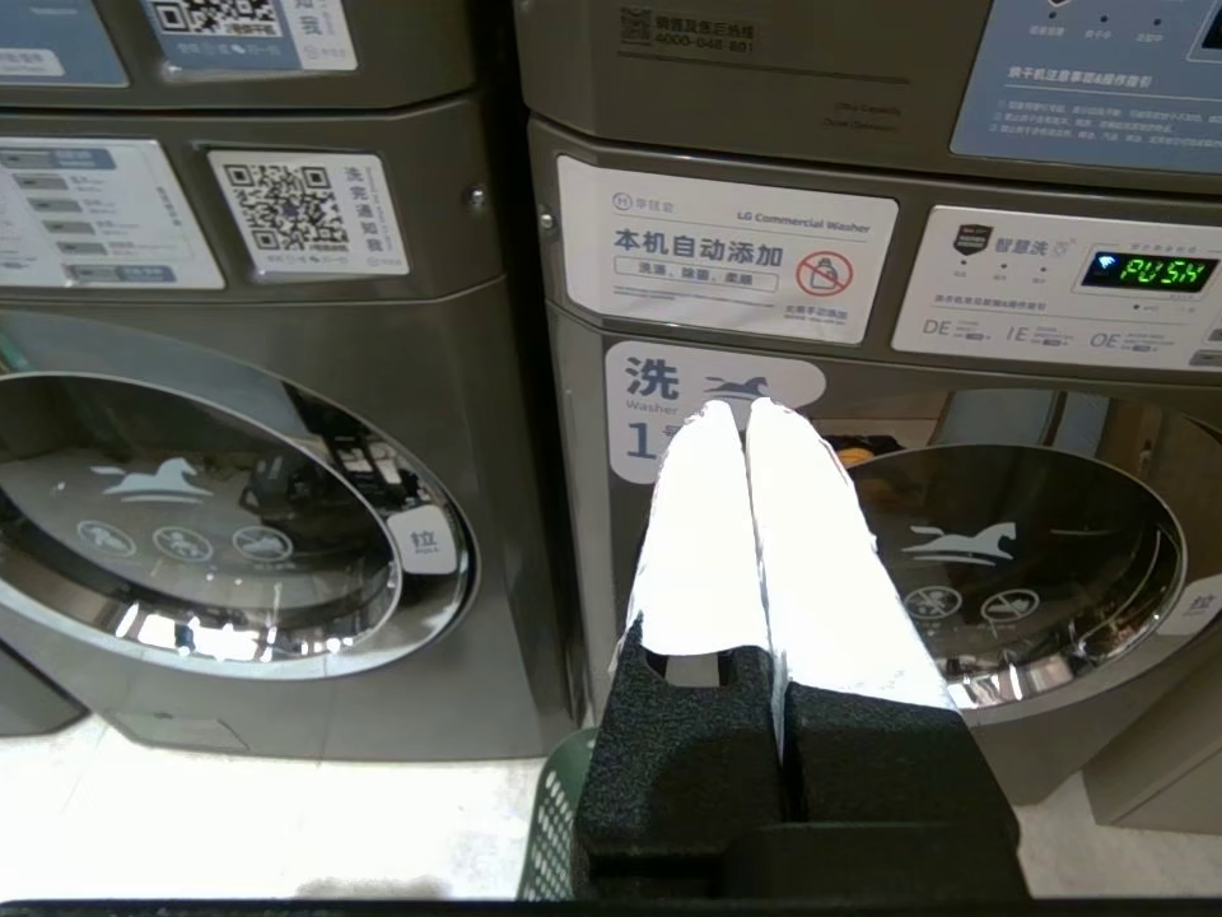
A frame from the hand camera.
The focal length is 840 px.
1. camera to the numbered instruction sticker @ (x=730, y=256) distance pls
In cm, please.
About 49.1 cm from the camera.
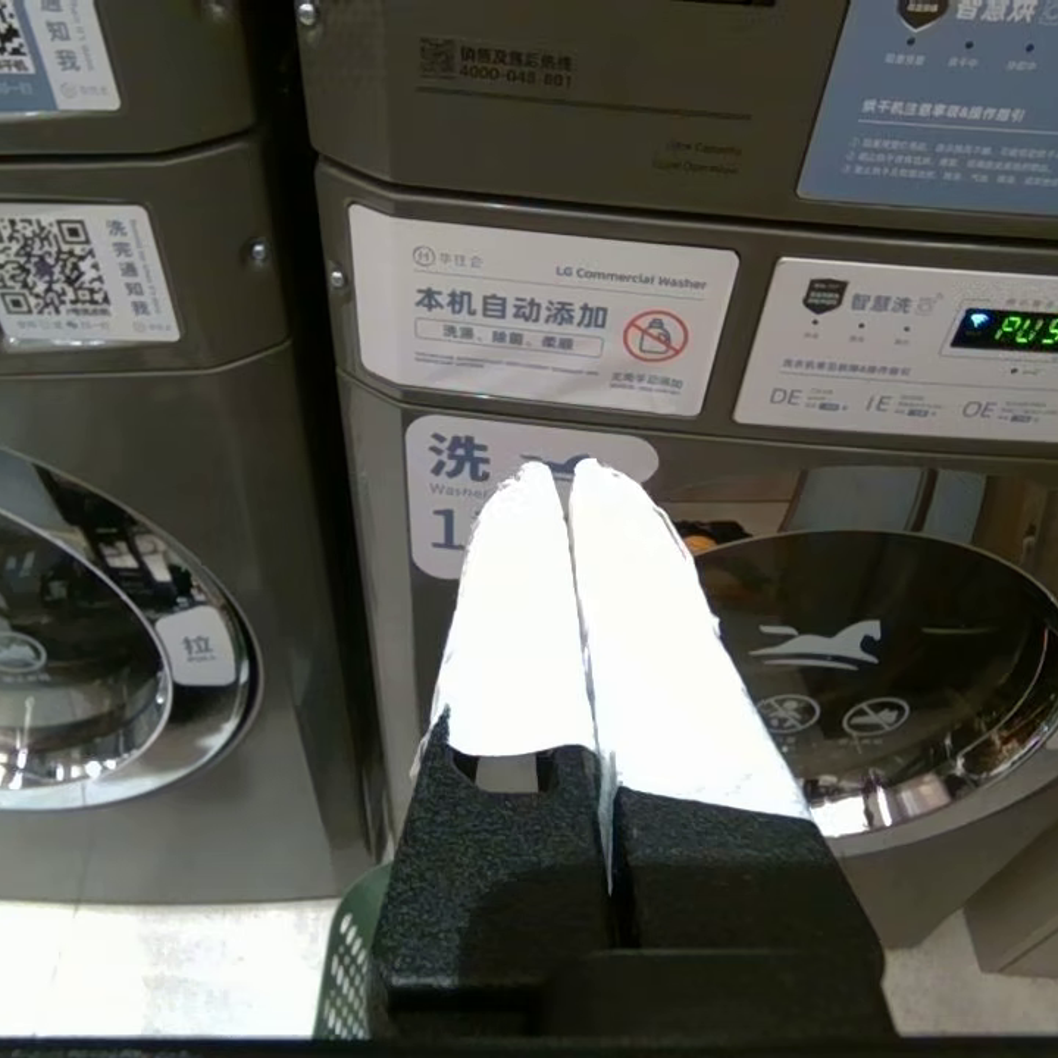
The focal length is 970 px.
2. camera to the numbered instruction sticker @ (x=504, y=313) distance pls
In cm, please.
About 49.7 cm from the camera.
